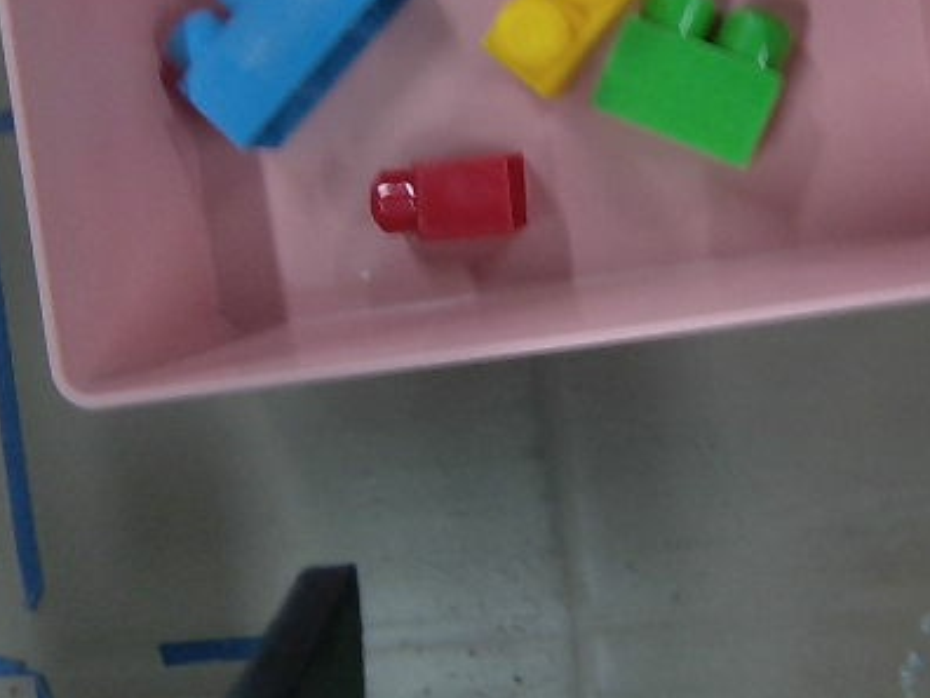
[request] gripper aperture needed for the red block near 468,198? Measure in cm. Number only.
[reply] 2.9
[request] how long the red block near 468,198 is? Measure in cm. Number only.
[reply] 5.9
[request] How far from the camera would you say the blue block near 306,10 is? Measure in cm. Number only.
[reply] 40.8
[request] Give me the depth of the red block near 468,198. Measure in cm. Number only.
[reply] 41.4
